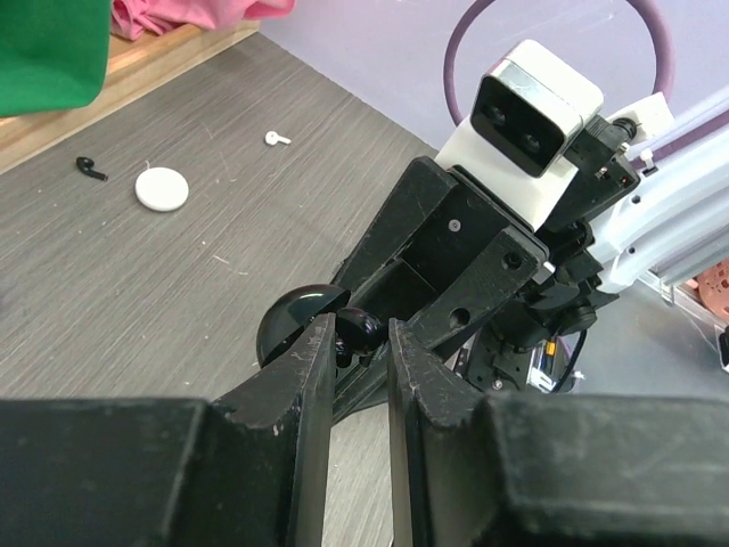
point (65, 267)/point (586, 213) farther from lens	point (65, 267)
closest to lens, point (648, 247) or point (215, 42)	point (648, 247)
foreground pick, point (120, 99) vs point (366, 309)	point (366, 309)
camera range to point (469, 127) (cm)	20.5
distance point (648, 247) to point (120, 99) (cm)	54.8
